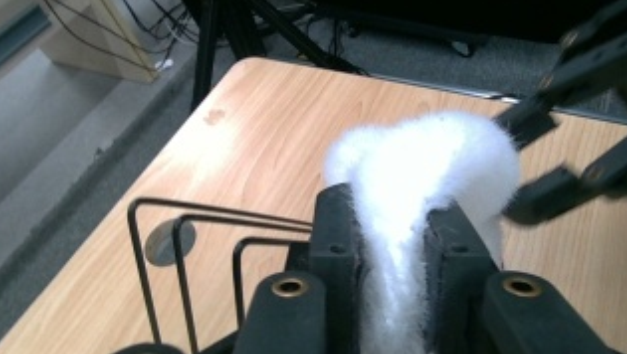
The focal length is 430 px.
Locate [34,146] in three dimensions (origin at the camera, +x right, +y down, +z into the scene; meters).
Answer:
(-0.946, -0.103, 1.522)

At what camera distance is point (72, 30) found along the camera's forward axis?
1396 mm

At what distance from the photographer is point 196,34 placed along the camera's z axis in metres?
1.70

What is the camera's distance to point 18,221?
1.32 metres

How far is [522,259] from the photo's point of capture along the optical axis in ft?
1.03

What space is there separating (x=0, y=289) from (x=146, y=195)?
3.420 ft

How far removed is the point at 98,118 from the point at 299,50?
0.74 m

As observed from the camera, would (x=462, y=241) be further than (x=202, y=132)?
No

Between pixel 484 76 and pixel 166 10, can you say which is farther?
pixel 166 10

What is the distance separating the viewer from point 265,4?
53.10 inches

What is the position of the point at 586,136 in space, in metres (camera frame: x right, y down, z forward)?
(0.240, -0.036, 0.366)

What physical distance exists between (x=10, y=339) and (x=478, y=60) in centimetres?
132.9

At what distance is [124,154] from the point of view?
4.609 feet

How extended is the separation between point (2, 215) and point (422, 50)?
55.43 inches

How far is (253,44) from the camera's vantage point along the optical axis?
1491 millimetres

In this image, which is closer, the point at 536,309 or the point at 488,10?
the point at 536,309

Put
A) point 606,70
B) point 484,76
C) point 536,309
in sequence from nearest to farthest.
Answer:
1. point 536,309
2. point 606,70
3. point 484,76

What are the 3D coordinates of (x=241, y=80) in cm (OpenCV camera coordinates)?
(-8.3, -11.2, 51.5)

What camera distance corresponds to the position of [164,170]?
0.45m

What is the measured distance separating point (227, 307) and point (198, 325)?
1.04 inches

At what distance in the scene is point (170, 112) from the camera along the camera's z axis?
58.35 inches

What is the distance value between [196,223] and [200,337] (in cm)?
10.9

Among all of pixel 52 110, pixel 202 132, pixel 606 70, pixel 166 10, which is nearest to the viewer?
pixel 606 70
